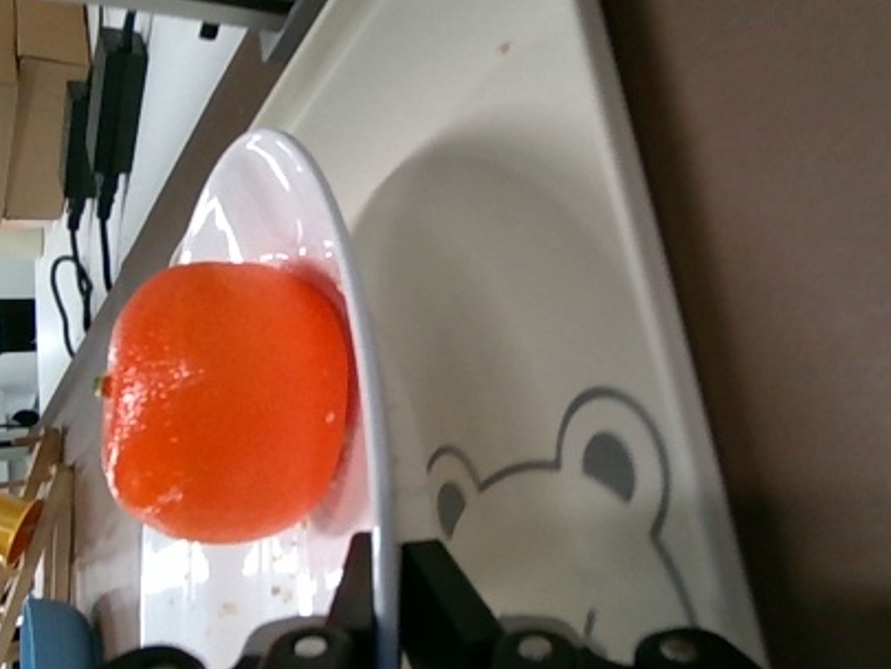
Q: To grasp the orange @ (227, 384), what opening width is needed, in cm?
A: It measures about 5.8 cm.
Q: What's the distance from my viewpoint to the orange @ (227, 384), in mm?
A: 192 mm.
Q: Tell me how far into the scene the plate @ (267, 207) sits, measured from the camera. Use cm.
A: I'd estimate 22.9 cm.
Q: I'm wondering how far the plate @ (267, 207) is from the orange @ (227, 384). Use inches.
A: 2.2 in or so.
